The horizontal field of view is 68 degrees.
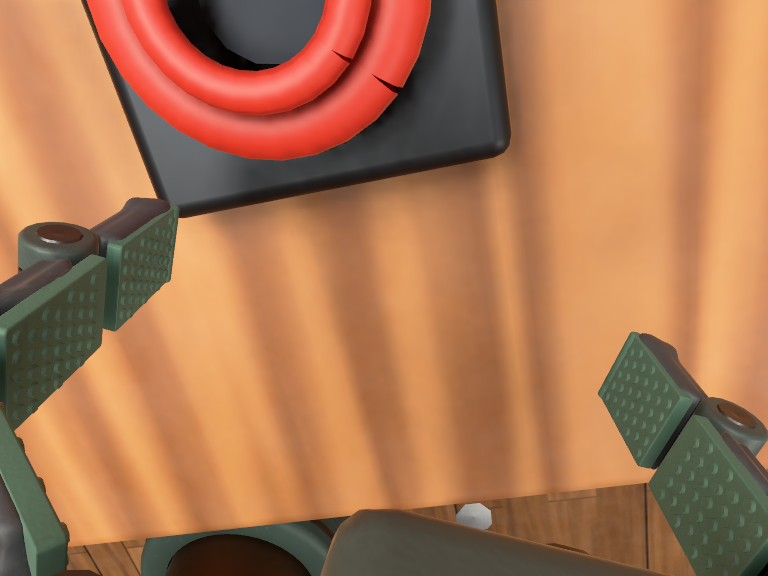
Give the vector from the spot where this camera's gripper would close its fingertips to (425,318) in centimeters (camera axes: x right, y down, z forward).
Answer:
(1.4, 0.9, 9.3)

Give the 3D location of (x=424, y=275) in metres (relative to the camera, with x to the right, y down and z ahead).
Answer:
(0.018, -0.006, 0.256)

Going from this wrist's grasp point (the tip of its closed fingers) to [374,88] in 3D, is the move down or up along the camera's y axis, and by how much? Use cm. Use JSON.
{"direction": "up", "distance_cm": 6.2}

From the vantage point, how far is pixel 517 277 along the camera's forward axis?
0.254 metres

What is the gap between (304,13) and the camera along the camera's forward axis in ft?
0.567

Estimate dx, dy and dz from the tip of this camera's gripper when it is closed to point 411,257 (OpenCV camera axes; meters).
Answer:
(0.007, -0.019, 0.081)

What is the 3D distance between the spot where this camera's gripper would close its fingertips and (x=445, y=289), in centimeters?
8.9

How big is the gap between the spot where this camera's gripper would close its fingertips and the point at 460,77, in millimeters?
83

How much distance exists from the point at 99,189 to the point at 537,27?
19.3 cm

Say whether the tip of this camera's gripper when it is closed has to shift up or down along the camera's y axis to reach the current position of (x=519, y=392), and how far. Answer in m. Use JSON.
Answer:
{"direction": "down", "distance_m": 0.047}

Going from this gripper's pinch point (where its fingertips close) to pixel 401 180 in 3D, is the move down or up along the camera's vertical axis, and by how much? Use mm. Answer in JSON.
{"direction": "up", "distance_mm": 50}

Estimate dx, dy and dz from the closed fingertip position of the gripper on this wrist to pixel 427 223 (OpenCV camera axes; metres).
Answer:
(0.014, -0.033, 0.074)

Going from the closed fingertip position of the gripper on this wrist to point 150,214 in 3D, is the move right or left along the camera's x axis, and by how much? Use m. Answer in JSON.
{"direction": "left", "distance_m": 0.067}

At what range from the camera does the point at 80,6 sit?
21.7 cm

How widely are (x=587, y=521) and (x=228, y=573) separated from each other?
110.4cm

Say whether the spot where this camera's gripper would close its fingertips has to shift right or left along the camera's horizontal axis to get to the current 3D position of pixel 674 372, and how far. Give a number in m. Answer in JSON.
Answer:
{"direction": "right", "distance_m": 0.073}

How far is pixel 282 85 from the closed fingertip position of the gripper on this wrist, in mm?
71

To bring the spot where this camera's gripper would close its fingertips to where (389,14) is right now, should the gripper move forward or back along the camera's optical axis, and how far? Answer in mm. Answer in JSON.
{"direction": "back", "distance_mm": 18}

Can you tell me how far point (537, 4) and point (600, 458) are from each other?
218 mm

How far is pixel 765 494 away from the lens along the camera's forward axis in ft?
0.374
